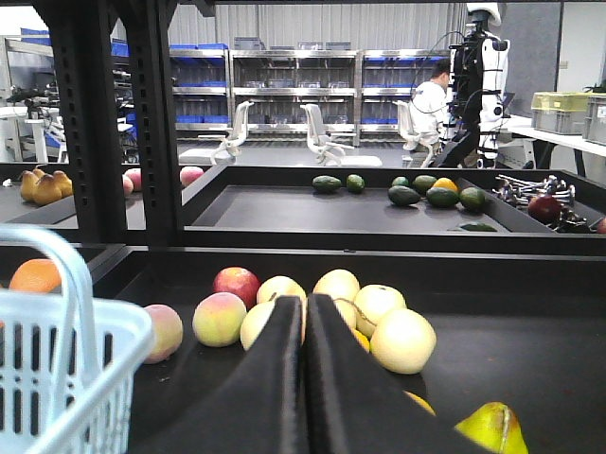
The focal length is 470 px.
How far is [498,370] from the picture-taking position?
0.63m

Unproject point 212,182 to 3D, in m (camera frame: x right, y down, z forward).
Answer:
(-0.267, -0.093, 1.421)

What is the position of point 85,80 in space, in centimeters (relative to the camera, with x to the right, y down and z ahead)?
(-38.2, -23.5, 84.3)

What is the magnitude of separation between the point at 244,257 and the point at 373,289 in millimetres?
259

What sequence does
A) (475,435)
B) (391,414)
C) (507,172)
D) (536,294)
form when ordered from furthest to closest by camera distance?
(507,172)
(536,294)
(475,435)
(391,414)

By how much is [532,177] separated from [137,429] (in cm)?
147.2

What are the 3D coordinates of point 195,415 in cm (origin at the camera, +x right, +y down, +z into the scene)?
(-1.5, 2.9, 6.8)

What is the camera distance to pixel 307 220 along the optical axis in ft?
4.05

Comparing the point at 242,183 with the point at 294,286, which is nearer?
the point at 294,286

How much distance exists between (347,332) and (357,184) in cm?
144.9

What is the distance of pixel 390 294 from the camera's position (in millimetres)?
685

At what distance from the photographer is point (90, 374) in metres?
0.36

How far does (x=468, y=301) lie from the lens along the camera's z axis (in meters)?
0.82

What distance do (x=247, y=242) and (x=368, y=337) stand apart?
373 millimetres

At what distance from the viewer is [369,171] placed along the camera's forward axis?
1605mm

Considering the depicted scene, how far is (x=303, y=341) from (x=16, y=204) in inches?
60.98

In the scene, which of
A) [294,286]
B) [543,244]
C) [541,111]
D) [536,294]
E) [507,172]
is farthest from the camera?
[541,111]

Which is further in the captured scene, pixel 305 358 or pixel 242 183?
pixel 242 183

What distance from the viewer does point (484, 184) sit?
5.205ft

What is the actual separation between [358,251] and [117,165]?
0.50 metres

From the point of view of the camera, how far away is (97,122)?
2.852 ft

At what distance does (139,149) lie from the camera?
0.84m

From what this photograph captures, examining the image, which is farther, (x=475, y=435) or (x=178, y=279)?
(x=178, y=279)
